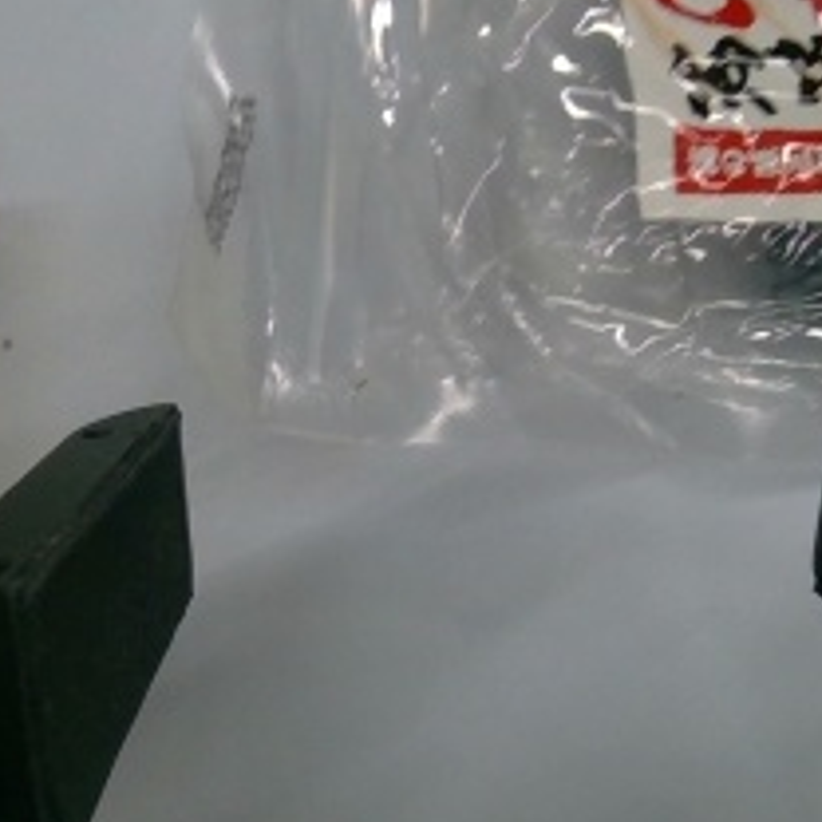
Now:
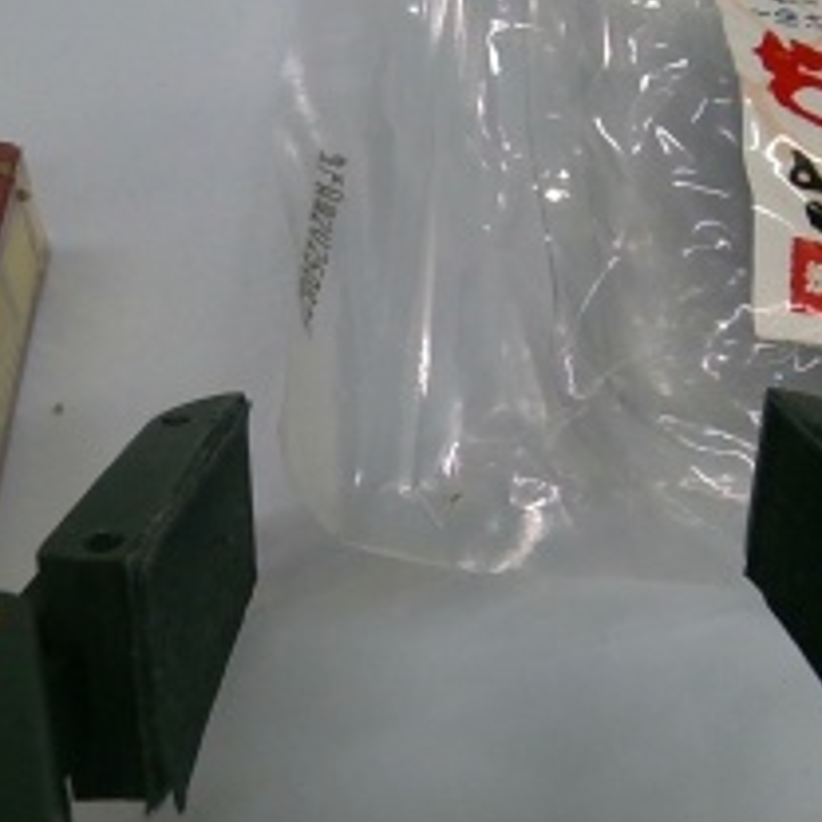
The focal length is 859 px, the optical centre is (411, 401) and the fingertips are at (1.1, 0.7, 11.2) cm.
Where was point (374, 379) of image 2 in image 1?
[282, 286]
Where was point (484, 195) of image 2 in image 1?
[375, 116]
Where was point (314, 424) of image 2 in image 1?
[226, 330]
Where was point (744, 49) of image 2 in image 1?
out of view
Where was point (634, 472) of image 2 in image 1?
[527, 349]
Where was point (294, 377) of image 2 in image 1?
[210, 293]
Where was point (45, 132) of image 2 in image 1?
out of view
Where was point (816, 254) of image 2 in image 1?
[697, 139]
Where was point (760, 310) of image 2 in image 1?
[645, 194]
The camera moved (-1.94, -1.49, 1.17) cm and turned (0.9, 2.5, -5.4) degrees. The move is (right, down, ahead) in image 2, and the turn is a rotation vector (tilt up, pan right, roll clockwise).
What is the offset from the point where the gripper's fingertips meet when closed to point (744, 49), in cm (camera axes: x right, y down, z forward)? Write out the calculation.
Match in image 1: out of view, so can't triangulate
Depth ≈ 16.1 cm
Right of the camera = (x - centre x) × depth / focal length = (744 - 411) × 16.1 / 859 = 6.2 cm
Down from the camera = (y - centre y) × depth / focal length = (49 - 401) × 16.1 / 859 = -6.6 cm
From the fingertips = (right, down, depth) - fingertips = (6.2, -6.6, 16.1) - (1.1, 0.7, 11.2) = (5.1, -7.3, 4.9) cm
Would closing now pinch that exact spot? no
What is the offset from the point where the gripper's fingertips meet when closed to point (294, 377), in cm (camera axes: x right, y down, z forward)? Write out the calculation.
Match in image 1: (210, 293)
Lens distortion: small
With the camera's turn undone = (210, 293) rotated by (-0.9, -2.5, 5.4) degrees = (181, 285)
Disparity in x = 181 - 294 = -113 px
Pixels from centre = 181 - 411 = -230 px
Depth = (focal length × move right - pixels from centre × move ahead) / disparity = (859 × (-1.94) - (-230) × 1.17) / (-113) = (-1666.46 - (-269.1)) / (-113) = -1397.36 / (-113) = 12.4 cm
Right of the camera = (x - centre x) × depth / focal length = (294 - 411) × 12.4 / 859 = -1.7 cm
Down from the camera = (y - centre y) × depth / focal length = (377 - 401) × 12.4 / 859 = -0.3 cm
From the fingertips = (right, down, depth) - fingertips = (-1.7, -0.3, 12.4) - (1.1, 0.7, 11.2) = (-2.8, -1.0, 1.2) cm
Would closing now pinch that exact spot? maybe
